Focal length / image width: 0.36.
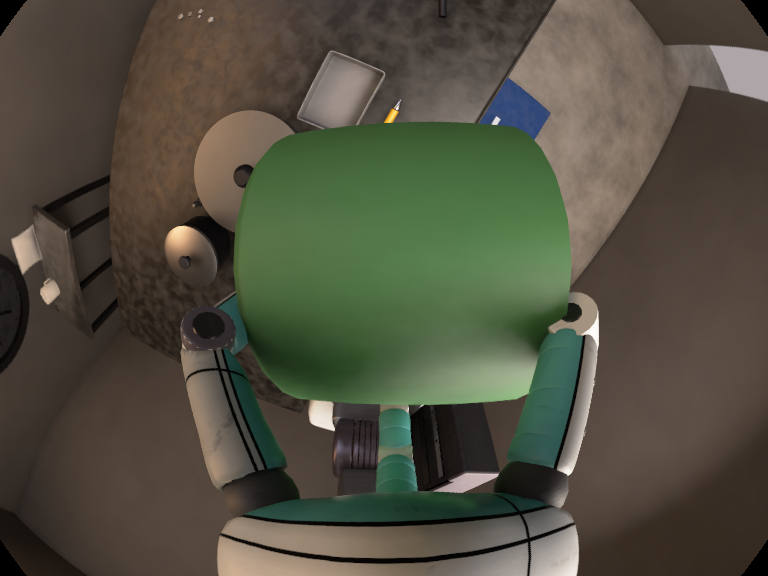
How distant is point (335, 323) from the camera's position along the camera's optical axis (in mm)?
64

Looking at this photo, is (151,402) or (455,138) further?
(151,402)

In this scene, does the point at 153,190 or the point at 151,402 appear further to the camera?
the point at 151,402

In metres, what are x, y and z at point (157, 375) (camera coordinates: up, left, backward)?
(-0.792, 2.051, -1.826)

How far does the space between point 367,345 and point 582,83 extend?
6.314 feet

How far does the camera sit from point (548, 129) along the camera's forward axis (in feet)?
3.925

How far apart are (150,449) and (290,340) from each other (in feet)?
8.286

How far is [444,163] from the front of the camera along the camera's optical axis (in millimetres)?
62

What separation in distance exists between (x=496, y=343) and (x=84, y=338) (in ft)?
9.292

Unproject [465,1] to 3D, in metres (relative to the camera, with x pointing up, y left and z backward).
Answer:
(0.641, -0.182, -0.359)

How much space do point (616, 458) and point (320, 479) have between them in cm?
220.7

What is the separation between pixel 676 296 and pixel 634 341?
37.8 cm

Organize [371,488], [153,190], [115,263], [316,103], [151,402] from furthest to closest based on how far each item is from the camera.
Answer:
[151,402] > [115,263] > [153,190] > [316,103] > [371,488]

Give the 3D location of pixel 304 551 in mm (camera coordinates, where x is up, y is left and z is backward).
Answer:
(-33, 10, -22)

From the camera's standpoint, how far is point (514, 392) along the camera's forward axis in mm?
77

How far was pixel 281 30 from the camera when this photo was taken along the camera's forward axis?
1.306 ft

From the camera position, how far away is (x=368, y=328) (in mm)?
64

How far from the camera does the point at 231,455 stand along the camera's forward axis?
0.130ft

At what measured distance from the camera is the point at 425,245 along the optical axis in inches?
2.32

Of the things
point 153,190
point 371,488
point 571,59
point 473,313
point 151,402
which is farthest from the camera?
point 151,402

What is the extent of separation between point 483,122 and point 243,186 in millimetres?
1233

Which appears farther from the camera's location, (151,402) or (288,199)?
(151,402)

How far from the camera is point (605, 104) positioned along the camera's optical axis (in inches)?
41.10
